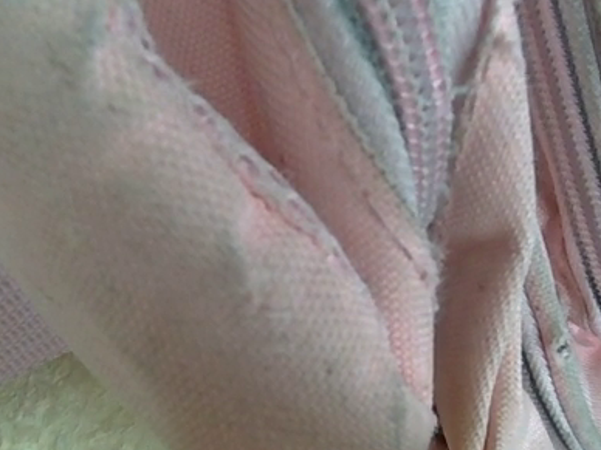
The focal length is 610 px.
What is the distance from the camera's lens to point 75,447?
125 mm

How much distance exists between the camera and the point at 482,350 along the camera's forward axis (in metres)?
0.092

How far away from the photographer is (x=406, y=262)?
68 millimetres

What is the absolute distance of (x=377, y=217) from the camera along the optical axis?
0.067 m

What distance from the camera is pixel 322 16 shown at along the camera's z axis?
2.56 inches

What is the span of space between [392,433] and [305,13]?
4.4 centimetres

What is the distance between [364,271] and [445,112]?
0.073 feet

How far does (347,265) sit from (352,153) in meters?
0.013

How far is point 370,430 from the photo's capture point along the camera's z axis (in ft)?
0.192

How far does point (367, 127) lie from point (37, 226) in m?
0.035

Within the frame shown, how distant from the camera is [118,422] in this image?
0.132 m

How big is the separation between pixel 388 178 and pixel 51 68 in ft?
0.115

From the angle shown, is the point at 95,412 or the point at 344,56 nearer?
the point at 344,56

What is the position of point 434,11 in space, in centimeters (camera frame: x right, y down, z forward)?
(1.5, -2.4, 6.9)

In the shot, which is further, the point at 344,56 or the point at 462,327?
the point at 462,327

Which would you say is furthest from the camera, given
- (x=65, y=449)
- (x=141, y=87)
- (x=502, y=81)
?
(x=65, y=449)

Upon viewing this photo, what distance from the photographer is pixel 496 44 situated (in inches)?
2.96

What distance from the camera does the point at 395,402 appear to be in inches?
2.37

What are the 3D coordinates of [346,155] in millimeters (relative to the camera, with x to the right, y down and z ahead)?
(5, -8, 67)

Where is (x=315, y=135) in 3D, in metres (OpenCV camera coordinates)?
(0.002, -0.010, 0.067)

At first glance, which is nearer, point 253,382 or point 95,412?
point 253,382

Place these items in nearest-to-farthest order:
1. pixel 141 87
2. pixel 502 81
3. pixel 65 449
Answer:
pixel 141 87 < pixel 502 81 < pixel 65 449
